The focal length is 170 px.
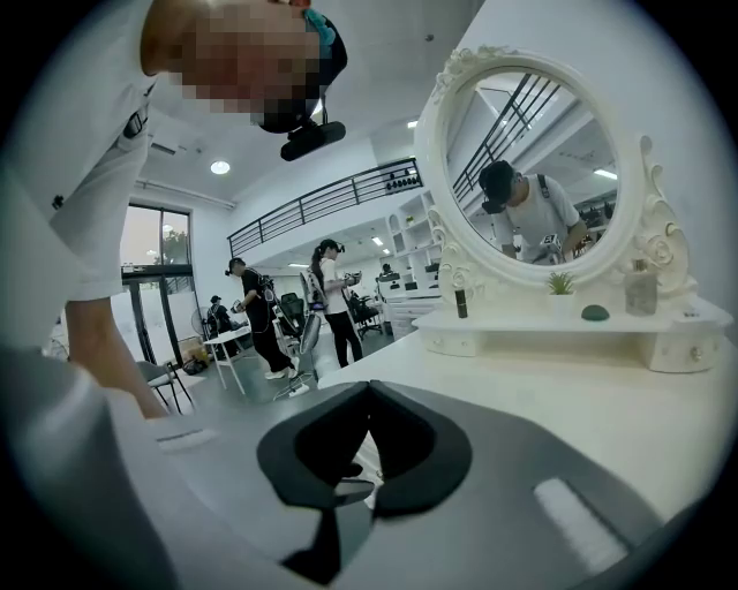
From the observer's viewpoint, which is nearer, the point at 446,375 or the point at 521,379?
the point at 521,379

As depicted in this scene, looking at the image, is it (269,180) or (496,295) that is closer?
(496,295)

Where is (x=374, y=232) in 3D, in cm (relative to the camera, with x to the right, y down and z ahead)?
(16.2, -163.7, 448.9)

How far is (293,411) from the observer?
2.52 inches

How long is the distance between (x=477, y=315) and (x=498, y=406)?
0.235 meters

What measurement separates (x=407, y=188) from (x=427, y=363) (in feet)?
14.245

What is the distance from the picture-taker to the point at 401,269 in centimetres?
256.5

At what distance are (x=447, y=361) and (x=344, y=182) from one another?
4741mm

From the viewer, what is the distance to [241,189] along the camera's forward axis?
4.456 m

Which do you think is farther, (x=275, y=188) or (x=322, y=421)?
(x=275, y=188)

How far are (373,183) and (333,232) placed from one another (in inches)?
61.12

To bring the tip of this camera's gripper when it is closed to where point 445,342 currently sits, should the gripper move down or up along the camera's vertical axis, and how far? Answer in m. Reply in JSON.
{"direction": "down", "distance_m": 0.075}

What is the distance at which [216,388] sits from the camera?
1.950 meters

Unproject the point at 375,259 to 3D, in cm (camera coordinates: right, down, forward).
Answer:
(21.5, -100.4, 511.9)

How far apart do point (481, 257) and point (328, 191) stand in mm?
4660

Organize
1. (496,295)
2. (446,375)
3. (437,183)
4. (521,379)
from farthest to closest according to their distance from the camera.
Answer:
(437,183) → (496,295) → (446,375) → (521,379)

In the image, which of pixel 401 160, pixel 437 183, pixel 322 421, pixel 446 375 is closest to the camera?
pixel 322 421

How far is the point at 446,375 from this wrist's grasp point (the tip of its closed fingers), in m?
0.329

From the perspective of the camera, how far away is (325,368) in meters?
2.312

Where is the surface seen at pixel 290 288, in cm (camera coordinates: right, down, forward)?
(-266.1, -16.4, 563.6)

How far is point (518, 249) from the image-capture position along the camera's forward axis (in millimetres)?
344

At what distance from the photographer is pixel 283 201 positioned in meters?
4.364

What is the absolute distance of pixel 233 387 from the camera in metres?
1.969

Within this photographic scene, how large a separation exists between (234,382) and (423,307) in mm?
2937

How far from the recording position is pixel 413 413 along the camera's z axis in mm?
64

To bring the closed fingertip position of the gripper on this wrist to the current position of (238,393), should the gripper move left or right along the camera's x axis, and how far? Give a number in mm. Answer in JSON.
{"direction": "left", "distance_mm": 1716}

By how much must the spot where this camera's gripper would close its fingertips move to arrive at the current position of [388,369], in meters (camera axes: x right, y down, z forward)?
(0.060, 0.151, 0.336)
